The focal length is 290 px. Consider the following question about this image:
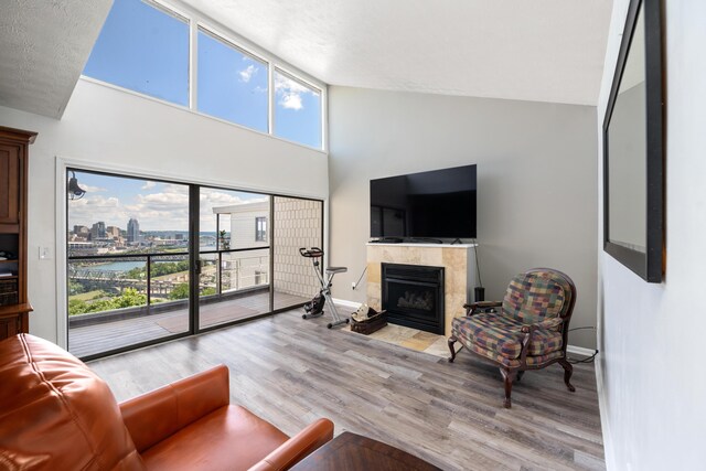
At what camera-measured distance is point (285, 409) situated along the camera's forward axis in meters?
2.27

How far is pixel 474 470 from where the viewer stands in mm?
1700

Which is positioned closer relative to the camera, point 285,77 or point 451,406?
point 451,406

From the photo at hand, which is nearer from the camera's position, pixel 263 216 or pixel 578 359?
pixel 578 359

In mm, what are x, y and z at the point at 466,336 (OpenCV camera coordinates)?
(1039, 933, 2705)

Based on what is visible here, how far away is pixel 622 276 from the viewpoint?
4.57 feet

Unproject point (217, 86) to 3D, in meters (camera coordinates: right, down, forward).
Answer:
(-1.92, -2.11, 4.18)

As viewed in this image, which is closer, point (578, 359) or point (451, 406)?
point (451, 406)

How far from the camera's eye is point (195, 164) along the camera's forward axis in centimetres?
376

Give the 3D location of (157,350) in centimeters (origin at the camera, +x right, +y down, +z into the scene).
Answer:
(-222, 130, 333)

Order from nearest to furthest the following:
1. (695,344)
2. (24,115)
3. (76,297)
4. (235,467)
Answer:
(695,344)
(235,467)
(24,115)
(76,297)

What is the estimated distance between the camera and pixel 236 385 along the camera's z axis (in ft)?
8.56

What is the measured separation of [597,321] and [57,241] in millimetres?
5400

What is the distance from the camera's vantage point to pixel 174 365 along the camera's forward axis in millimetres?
2973

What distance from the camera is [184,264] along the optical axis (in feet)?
12.8

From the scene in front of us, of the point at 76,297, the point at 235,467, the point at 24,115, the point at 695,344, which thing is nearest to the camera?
the point at 695,344

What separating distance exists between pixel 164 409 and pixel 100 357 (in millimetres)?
2533

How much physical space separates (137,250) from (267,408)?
269 cm

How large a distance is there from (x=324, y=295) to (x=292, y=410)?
2.29 metres

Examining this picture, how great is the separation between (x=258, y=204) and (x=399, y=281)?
2.78m

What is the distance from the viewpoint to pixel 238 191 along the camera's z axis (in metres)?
4.31

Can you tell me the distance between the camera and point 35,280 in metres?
2.76

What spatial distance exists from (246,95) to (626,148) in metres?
4.69
